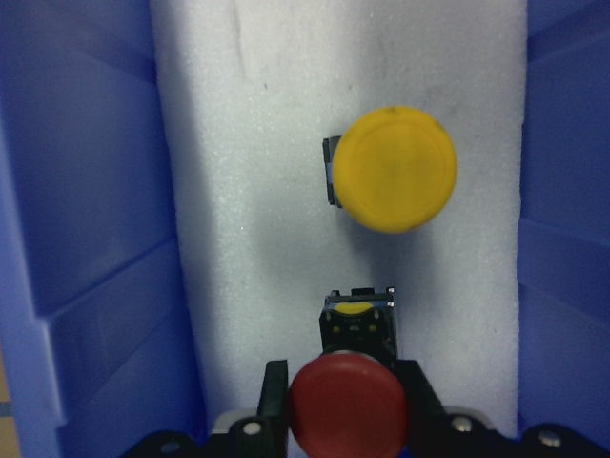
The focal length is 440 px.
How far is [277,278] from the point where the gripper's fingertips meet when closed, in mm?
75

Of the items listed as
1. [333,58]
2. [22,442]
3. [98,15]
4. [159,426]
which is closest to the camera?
[22,442]

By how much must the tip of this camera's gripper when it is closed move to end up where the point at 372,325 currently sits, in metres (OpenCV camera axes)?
(0.013, -0.021, 0.011)

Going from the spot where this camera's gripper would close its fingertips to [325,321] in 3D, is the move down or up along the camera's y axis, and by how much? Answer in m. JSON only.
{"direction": "up", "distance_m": 0.022}

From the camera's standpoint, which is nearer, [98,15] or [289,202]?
[98,15]

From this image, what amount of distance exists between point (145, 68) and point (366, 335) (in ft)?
0.490

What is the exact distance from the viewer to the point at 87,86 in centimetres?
14.7

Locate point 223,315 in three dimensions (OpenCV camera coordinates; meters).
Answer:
(-0.043, 0.044, 0.224)

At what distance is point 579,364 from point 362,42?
6.65 inches

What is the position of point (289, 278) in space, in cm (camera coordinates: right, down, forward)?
(-1.0, 2.5, 22.2)

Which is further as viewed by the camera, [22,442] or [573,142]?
[573,142]

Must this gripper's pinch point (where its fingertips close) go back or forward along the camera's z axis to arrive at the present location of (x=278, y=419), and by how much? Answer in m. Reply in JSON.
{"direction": "back", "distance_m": 0.039}

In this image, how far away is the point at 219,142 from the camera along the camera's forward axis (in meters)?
0.213

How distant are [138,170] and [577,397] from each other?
205mm

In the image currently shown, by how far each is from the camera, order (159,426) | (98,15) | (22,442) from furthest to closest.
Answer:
(159,426) → (98,15) → (22,442)

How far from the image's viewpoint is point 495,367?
0.751 feet

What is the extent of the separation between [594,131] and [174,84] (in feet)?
0.588

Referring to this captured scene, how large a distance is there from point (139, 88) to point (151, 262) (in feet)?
0.246

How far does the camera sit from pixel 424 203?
13.8 centimetres

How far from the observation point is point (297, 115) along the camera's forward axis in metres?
0.212

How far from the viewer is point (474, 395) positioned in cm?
23.1

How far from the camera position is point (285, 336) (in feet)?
0.740

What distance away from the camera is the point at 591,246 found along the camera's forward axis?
6.62 inches

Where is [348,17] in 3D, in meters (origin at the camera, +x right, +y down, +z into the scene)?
(0.018, -0.098, 0.205)

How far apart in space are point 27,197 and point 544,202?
0.650ft

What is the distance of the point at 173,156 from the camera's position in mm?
214

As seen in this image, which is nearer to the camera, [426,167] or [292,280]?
[426,167]
